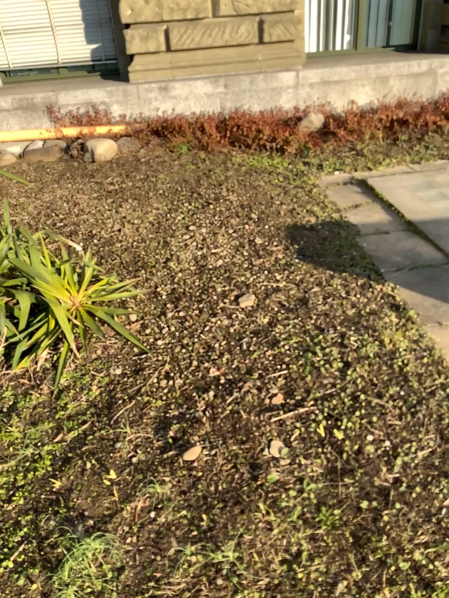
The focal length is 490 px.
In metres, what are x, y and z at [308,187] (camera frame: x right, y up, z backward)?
(0.68, 0.84, -3.92)

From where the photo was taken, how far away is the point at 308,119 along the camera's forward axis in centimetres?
491

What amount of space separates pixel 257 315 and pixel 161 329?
45cm

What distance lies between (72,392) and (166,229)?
5.11 ft

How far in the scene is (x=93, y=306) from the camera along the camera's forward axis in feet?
7.38

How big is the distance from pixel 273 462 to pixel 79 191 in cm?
308

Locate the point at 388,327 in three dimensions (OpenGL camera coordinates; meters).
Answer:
(0.73, -0.15, -2.19)

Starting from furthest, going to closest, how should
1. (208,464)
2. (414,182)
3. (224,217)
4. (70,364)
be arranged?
1. (414,182)
2. (224,217)
3. (70,364)
4. (208,464)

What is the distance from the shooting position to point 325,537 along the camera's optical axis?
4.47ft

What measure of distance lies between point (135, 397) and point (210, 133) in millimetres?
3685

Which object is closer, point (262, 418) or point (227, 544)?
point (227, 544)

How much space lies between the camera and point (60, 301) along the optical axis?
2182mm

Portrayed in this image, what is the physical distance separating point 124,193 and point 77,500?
2775mm

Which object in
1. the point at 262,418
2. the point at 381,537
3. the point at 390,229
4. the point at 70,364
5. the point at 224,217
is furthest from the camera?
the point at 224,217

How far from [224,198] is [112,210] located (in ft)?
2.73

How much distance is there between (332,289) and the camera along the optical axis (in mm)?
2486

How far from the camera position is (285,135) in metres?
4.83

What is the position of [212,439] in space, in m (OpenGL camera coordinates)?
(-0.04, -0.49, -1.66)

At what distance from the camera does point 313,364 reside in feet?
6.46

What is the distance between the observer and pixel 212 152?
15.8 feet

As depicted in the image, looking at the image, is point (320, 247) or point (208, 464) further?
point (320, 247)

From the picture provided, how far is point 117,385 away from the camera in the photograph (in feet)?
6.39

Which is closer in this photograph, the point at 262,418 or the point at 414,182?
the point at 262,418
